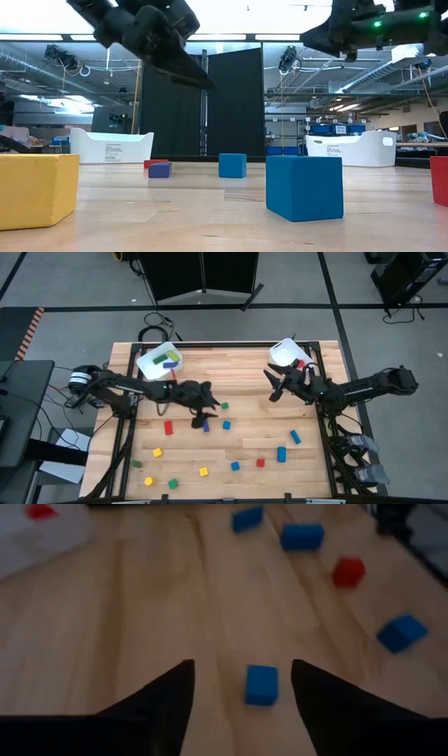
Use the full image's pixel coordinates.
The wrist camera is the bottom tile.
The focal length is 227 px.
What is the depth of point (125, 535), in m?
0.395
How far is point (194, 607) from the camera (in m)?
0.302
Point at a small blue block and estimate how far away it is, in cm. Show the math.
Location: (261, 684)
Opposite edges: (246, 684), (278, 686)
Apparent span = √((278 − 246)² + (686 − 684)²) = 32 px
True span ≈ 2.9 cm
Distance from the camera = focal length × true span / apparent span = 227 × 2.9 / 32 = 20.6 cm
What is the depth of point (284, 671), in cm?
24.9
